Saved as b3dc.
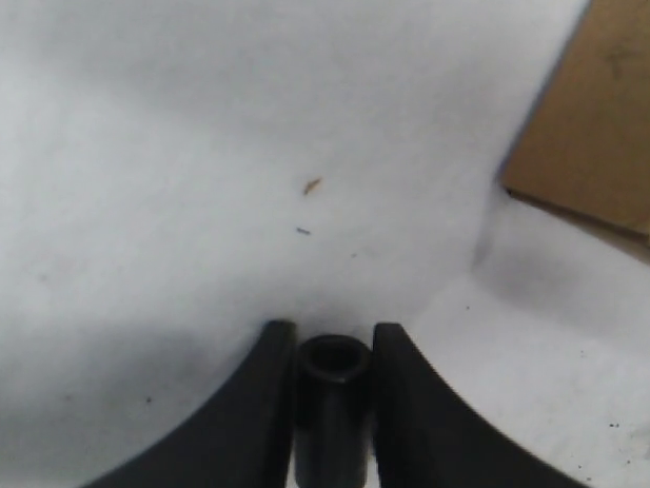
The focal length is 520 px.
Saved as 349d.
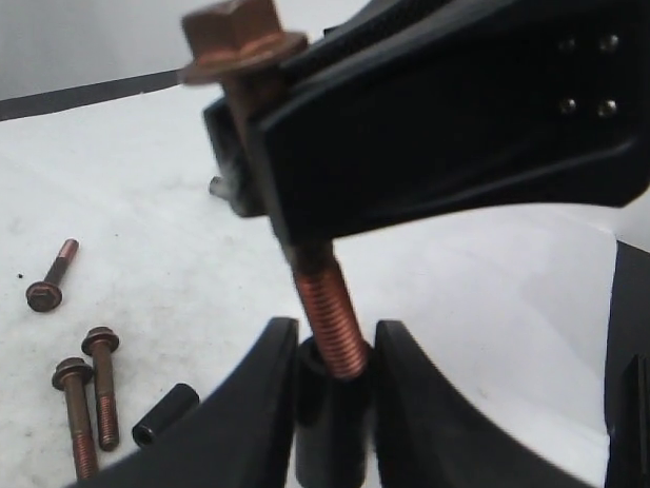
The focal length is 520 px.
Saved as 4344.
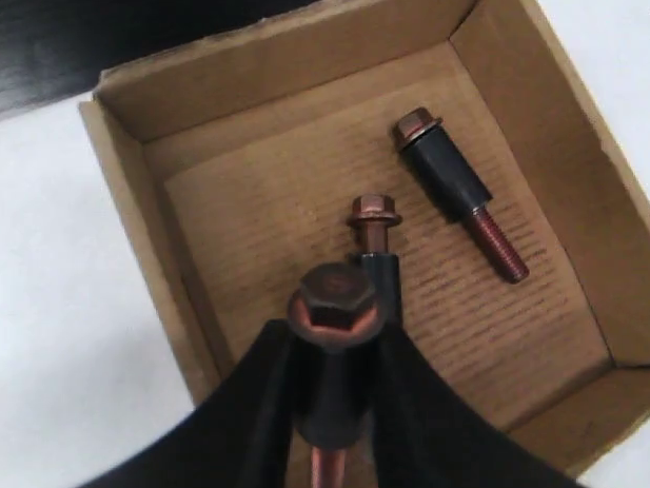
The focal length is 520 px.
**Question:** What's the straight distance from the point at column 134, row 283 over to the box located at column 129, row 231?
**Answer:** Roughly 4.1 centimetres in a straight line.

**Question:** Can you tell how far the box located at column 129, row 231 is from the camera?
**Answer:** It's roughly 14.5 centimetres from the lens.

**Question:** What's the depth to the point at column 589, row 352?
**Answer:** Approximately 20.3 centimetres.

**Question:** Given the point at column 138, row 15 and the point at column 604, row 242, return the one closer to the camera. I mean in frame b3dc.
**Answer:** The nearer one is the point at column 138, row 15.

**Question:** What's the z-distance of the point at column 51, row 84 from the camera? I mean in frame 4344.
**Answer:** About 19.0 centimetres from the camera.

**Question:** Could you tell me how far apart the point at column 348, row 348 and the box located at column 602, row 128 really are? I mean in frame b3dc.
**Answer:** Best guess: 6.9 centimetres.

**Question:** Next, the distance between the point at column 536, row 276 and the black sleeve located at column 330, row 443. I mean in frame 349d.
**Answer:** Around 42.8 centimetres, point to point.

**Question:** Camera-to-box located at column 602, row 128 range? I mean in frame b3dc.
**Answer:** That's 10.4 centimetres.

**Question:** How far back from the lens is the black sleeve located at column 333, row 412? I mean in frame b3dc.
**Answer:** Approximately 10.6 centimetres.

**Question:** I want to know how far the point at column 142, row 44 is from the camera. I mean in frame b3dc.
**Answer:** Depth: 8.9 centimetres.

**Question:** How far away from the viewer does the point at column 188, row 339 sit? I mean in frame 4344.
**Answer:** About 14.5 centimetres.

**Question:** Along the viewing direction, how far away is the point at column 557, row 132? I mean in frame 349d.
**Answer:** 8.8 centimetres or so.

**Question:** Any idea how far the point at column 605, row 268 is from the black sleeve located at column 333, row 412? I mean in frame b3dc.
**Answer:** Best guess: 9.3 centimetres.

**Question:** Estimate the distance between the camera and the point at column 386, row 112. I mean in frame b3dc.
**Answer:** The depth is 10.9 centimetres.

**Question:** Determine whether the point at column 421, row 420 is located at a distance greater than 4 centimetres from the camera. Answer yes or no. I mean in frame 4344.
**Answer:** Yes.

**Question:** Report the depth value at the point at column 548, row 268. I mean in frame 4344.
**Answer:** Approximately 20.8 centimetres.

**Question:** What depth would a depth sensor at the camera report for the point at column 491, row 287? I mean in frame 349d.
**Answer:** Somewhere near 45.5 centimetres.

